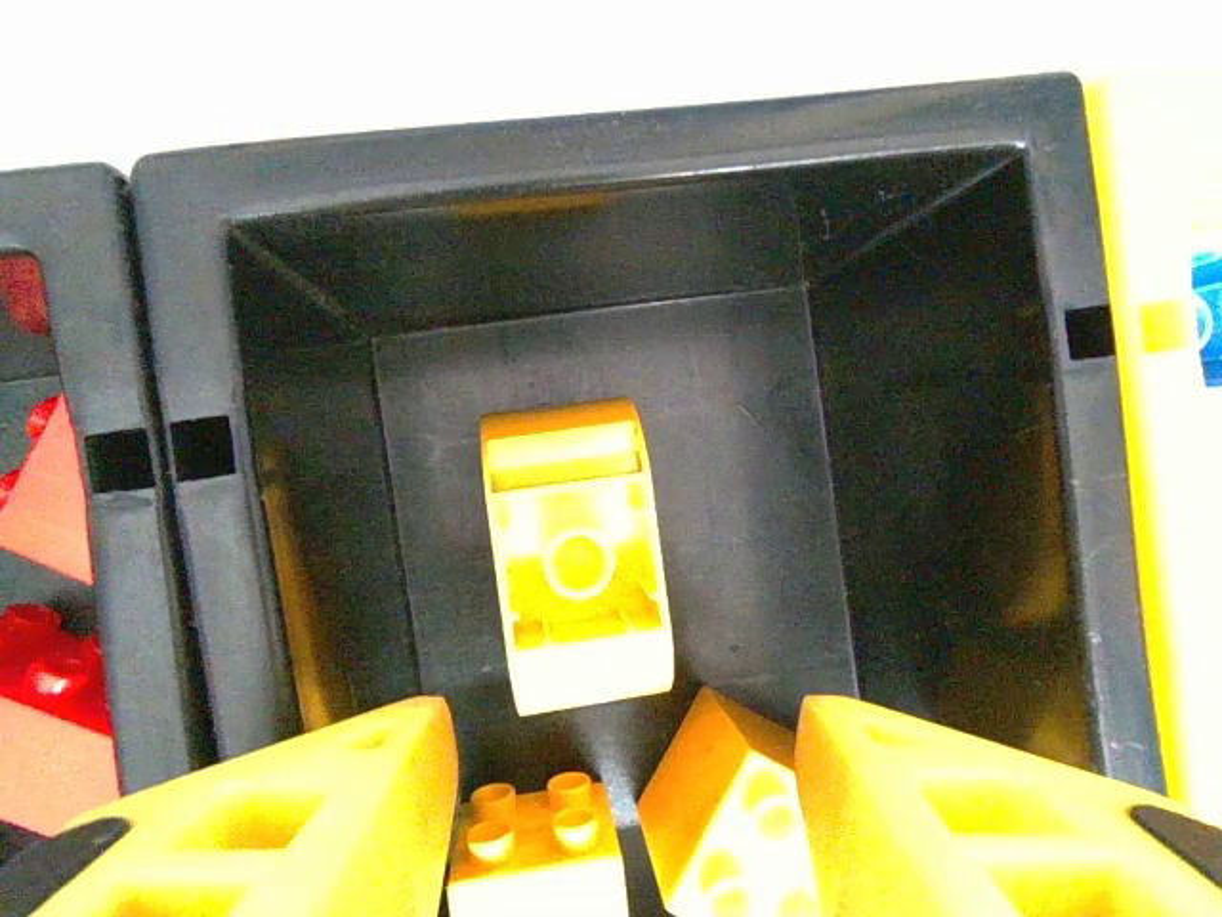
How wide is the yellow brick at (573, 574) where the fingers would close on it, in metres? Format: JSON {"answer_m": 0.032}
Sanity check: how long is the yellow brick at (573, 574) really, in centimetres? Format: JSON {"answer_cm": 5.8}
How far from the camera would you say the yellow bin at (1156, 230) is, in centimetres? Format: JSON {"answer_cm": 9.8}
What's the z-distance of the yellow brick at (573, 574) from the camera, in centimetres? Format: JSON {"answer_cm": 14.4}
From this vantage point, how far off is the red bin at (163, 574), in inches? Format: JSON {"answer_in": 3.4}
